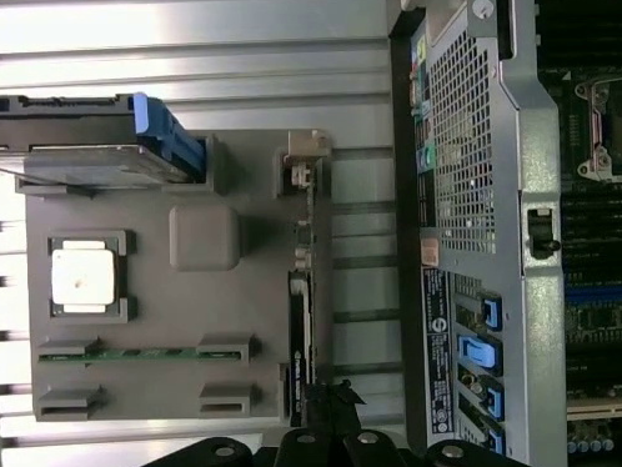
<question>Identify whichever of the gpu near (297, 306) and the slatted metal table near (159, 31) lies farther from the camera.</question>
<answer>The slatted metal table, it's more distant.</answer>
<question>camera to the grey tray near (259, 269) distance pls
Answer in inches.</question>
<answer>I'd say 14 inches.</answer>
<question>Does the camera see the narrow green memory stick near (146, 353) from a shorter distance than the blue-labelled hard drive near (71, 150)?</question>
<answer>nope</answer>
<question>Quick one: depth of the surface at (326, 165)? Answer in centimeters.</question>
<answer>36 centimeters, roughly.</answer>
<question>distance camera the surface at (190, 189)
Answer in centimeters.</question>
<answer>31 centimeters, roughly.</answer>
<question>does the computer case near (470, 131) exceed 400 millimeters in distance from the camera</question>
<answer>nope</answer>
